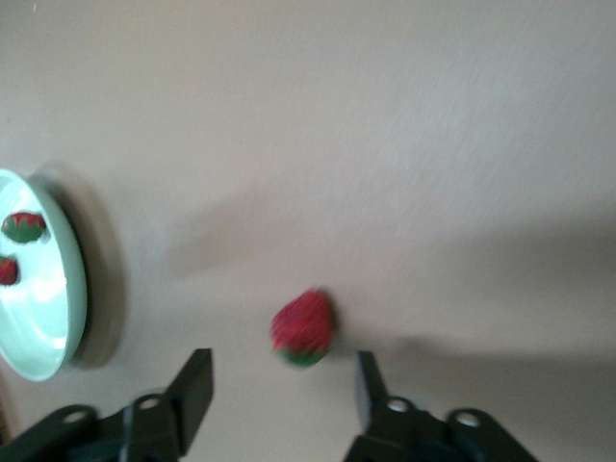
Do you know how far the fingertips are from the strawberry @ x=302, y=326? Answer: 0.9 in
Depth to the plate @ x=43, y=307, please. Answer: 13.7 in
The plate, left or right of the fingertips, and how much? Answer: 9.4 in left
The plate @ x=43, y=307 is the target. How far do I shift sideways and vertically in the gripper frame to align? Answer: 9.4 in left and 1.3 in down
